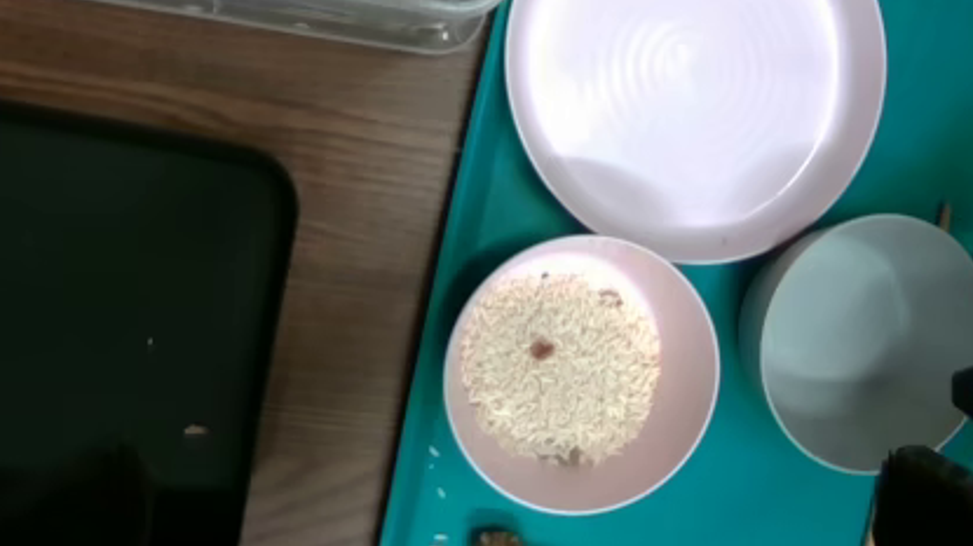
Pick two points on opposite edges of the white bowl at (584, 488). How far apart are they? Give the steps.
True span ≈ 12.0 cm
Edge pixels: (444, 376), (718, 376)
Apparent span = 718 − 444 = 274 px
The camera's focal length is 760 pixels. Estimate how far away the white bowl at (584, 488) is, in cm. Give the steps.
Depth = focal length × true span / apparent span = 760 × 12.0 / 274 = 33.3 cm
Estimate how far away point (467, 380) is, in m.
0.34
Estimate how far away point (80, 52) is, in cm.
32.2
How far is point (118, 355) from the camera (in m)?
0.33
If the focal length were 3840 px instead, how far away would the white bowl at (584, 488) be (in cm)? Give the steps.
Depth = focal length × true span / apparent span = 3840 × 12.0 / 274 = 168.2 cm
